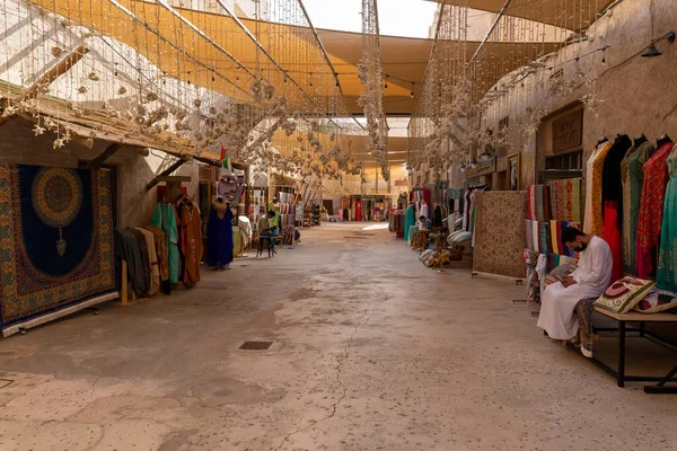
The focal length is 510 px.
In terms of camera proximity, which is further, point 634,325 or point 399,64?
point 399,64

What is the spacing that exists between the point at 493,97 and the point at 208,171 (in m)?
5.78

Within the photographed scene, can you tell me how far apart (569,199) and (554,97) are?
229cm

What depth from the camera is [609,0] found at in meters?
6.04

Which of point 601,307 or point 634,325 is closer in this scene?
point 601,307

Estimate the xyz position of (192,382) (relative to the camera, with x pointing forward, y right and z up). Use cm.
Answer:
(350, -101, -108)

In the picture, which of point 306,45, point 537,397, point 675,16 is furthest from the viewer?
point 306,45

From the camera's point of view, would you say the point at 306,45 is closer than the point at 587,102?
No

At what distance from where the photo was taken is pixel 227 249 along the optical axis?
923cm

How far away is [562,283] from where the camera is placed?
443cm

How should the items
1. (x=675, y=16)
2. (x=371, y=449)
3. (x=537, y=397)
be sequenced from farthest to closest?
(x=675, y=16) > (x=537, y=397) > (x=371, y=449)

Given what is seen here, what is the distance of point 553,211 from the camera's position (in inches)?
263

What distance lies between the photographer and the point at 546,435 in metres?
2.71

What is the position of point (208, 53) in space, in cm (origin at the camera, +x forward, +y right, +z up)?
(995, -255, 337)

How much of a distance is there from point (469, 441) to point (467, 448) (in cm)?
8

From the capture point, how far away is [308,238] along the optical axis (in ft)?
59.3

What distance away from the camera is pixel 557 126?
7.87 m

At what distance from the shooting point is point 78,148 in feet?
19.1

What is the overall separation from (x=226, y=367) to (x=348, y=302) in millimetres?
2708

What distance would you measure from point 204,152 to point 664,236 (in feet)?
22.1

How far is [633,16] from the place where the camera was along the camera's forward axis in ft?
16.7

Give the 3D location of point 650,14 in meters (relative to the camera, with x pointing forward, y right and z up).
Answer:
(4.80, 2.95, 2.00)

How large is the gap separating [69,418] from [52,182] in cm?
316
